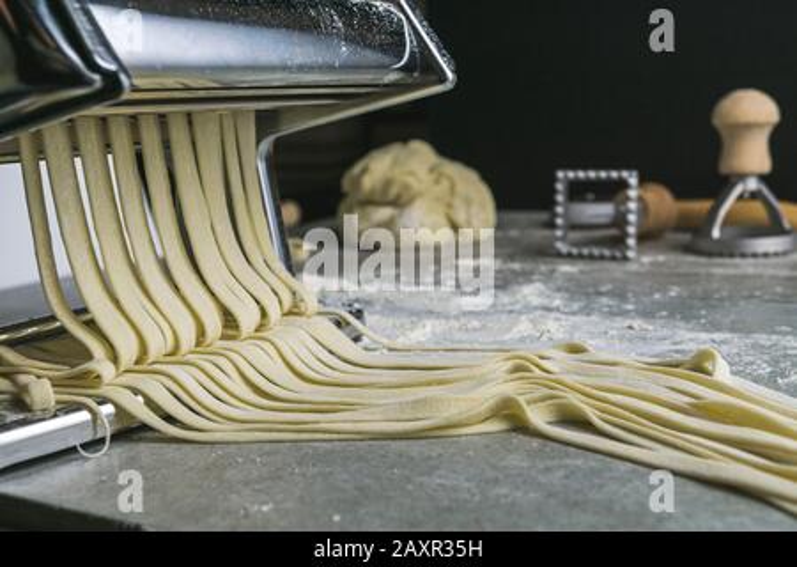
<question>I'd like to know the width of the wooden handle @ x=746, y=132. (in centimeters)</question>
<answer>4.0</answer>
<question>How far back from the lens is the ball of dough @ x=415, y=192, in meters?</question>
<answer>1.217</answer>
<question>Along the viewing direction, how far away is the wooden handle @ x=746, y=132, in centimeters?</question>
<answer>117.2</answer>
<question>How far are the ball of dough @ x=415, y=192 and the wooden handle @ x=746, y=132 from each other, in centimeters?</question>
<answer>23.9</answer>
